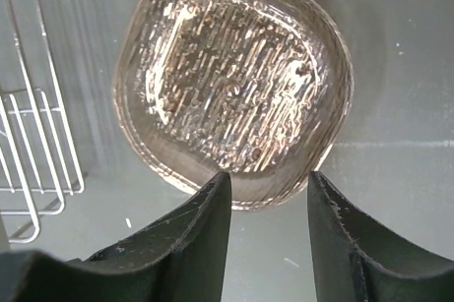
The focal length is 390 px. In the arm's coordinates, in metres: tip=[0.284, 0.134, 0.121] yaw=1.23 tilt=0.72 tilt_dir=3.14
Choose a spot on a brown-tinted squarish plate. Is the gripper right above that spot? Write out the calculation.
Brown-tinted squarish plate: pixel (233, 84)
Going straight down, the gripper lands at: (312, 131)
Gap right in the picture ≈ -0.052 m
Gap up in the picture ≈ 0.027 m
Picture right, in the arm's axes = (cos(yaw), sin(yaw)) = (cos(1.23), sin(1.23)) = (0.334, 0.942)
Picture up, in the arm's axes = (-sin(yaw), cos(yaw)) = (-0.942, 0.334)
Move = gap right × picture right + gap up × picture up = -0.052 × (0.334, 0.942) + 0.027 × (-0.942, 0.334) = (-0.043, -0.040) m
New position = tip + move = (0.284, 0.134) + (-0.043, -0.040) = (0.241, 0.094) m
Distance to move = √((-0.043)² + (-0.040)²) = 0.059 m
Lined up (within 0.02 m)? 0.059 ≥ 0.02, so no
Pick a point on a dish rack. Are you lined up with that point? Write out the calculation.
Dish rack: pixel (17, 108)
Going straight down, the gripper lands at: (312, 131)
Gap right in the picture ≈ -0.244 m
Gap up in the picture ≈ -0.001 m
Picture right, in the arm's axes = (cos(yaw), sin(yaw)) = (cos(1.23), sin(1.23)) = (0.334, 0.942)
Picture up, in the arm's axes = (-sin(yaw), cos(yaw)) = (-0.942, 0.334)
Move = gap right × picture right + gap up × picture up = -0.244 × (0.334, 0.942) + (-0.001) × (-0.942, 0.334) = (-0.081, -0.230) m
New position = tip + move = (0.284, 0.134) + (-0.081, -0.230) = (0.203, -0.096) m
Distance to move = √((-0.081)² + (-0.230)²) = 0.244 m
Lined up (within 0.02 m)? 0.244 ≥ 0.02, so no
